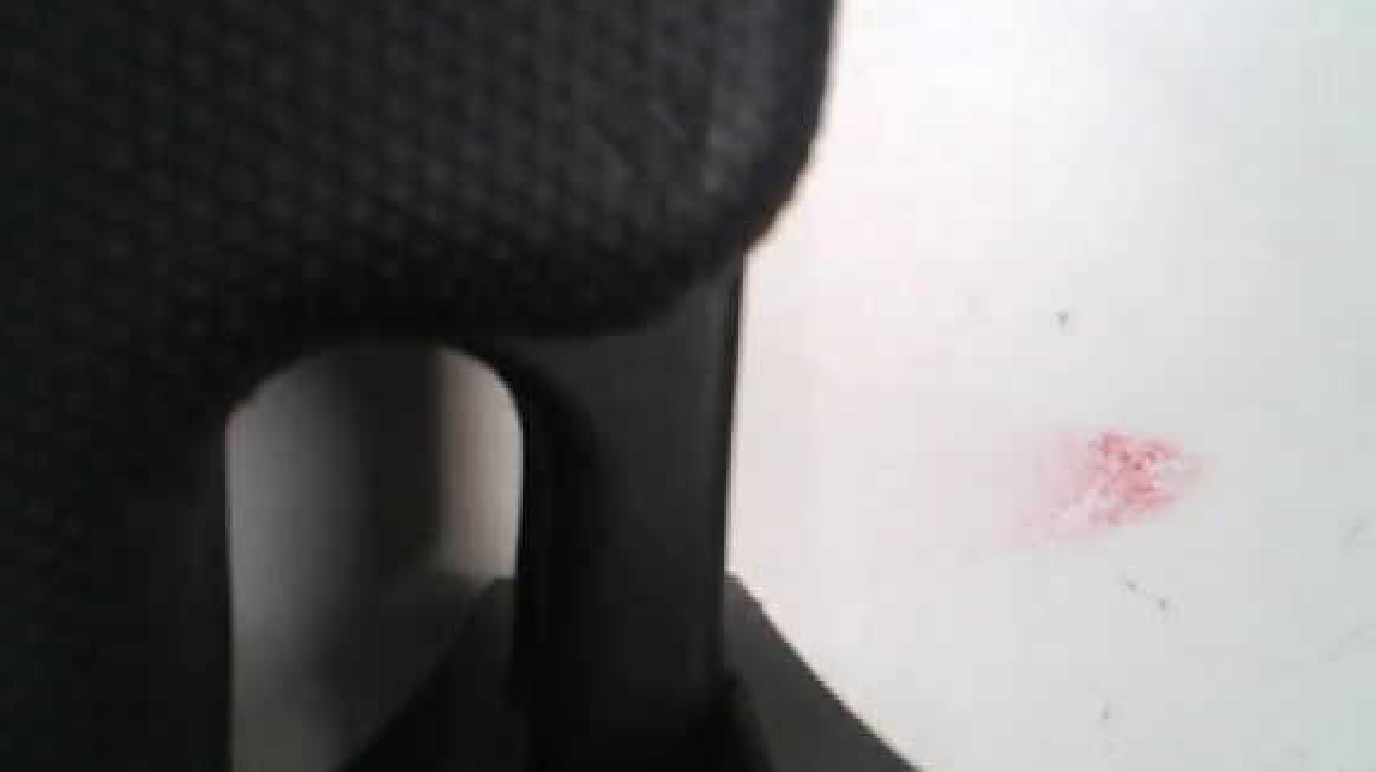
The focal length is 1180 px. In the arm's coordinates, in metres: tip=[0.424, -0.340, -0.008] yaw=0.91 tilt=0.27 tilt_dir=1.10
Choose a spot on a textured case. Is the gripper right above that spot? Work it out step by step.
Textured case: pixel (322, 92)
Where the gripper would land: (583, 639)
Gap right in the picture ≈ -0.026 m
Gap up in the picture ≈ 0.063 m
Picture right, in the arm's axes = (cos(yaw), sin(yaw)) = (cos(0.91), sin(0.91)) = (0.614, 0.790)
Picture up, in the arm's axes = (-sin(yaw), cos(yaw)) = (-0.790, 0.614)
Move = gap right * picture right + gap up * picture up = -0.026 * (0.614, 0.790) + 0.063 * (-0.790, 0.614) = (-0.066, 0.018) m
Goal = tip + move = (0.424, -0.340) + (-0.066, 0.018) = (0.358, -0.322) m
Length of the move = sqrt((-0.066)^2 + 0.018^2) = 0.068 m
Lined up (within 0.02 m)? 0.068 >= 0.02, so no
